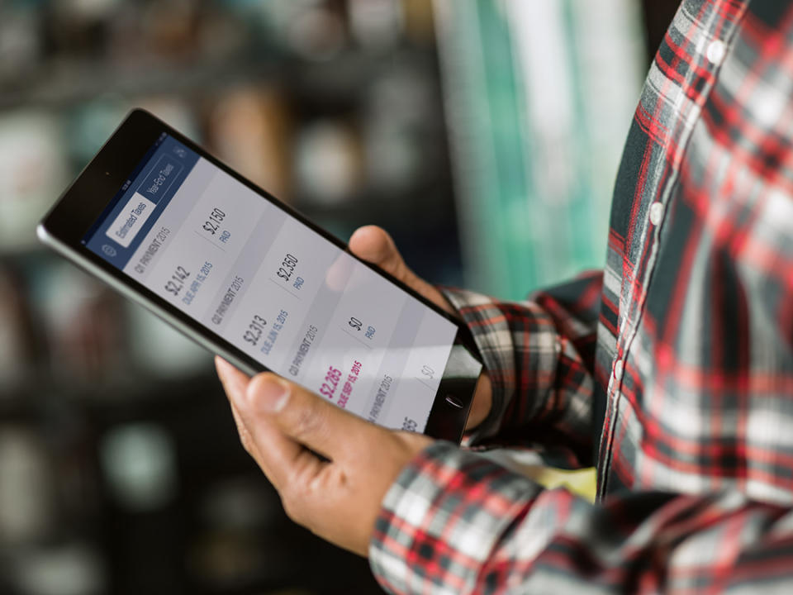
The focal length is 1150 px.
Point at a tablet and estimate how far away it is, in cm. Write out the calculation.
Location: (262, 282)
Edges: (80, 176), (470, 404)
Apparent size = sqrt((470 - 80)^2 + (404 - 176)^2) = 452 px
Actual size: about 22.5 cm
Depth = focal length * actual size / apparent size = 1150 * 22.5 / 452 = 57.2 cm
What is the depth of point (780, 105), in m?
0.436
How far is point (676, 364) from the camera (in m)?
0.456
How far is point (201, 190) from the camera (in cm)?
59.2
